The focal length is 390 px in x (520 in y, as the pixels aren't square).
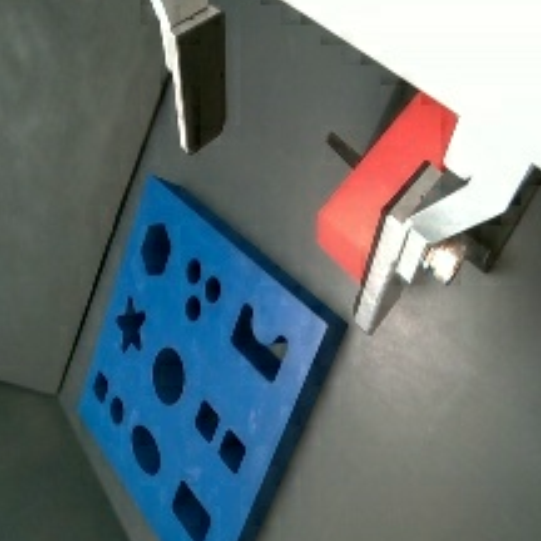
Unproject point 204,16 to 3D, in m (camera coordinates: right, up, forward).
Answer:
(-0.022, 0.062, 0.129)

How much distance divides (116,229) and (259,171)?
8.56 inches

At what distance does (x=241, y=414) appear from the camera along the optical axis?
33.8 cm

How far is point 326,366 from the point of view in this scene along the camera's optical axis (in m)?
0.346

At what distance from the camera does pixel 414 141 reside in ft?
0.844

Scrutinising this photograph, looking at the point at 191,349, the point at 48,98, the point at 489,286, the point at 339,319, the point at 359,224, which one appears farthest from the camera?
the point at 48,98

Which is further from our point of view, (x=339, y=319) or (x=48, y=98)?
(x=48, y=98)

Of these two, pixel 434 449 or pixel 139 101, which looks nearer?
pixel 434 449

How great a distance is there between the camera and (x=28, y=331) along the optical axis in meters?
0.511

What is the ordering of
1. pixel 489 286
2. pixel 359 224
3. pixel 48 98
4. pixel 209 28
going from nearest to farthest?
pixel 209 28 → pixel 359 224 → pixel 489 286 → pixel 48 98

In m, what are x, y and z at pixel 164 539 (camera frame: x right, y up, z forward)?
(-0.105, -0.199, 0.373)

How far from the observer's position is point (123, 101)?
460 mm

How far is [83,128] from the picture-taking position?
1.501 feet

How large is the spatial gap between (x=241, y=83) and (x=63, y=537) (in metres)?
0.435

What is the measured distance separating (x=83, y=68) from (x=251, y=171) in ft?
0.716

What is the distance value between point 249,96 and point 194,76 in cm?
29.3

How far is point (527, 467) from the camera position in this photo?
0.279m

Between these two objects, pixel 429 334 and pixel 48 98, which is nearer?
pixel 429 334

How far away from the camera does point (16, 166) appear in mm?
451

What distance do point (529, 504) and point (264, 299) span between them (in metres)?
0.222

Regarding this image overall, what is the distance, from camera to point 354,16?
80 mm

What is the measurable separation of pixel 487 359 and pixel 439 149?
12.7 cm

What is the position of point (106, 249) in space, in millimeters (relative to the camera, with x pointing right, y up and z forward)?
(-219, 21, 513)
